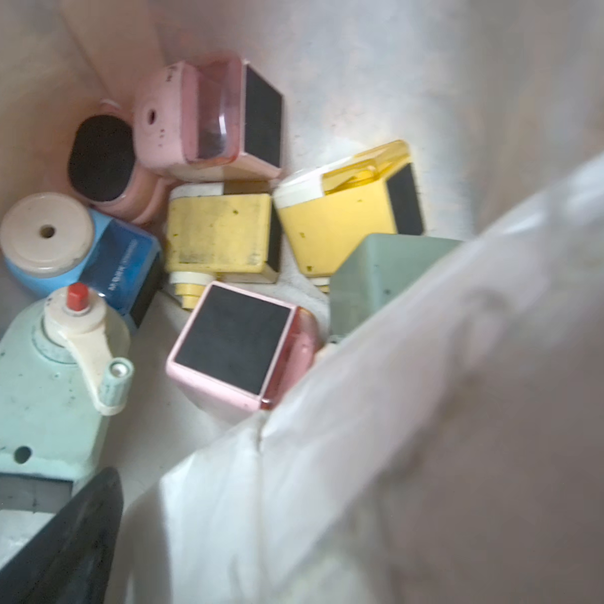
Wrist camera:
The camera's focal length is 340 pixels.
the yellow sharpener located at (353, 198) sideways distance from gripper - right 5 cm
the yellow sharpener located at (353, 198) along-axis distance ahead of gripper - 12 cm
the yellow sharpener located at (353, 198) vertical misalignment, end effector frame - up 5 cm
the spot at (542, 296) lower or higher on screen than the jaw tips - higher
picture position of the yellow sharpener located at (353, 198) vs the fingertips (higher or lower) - higher
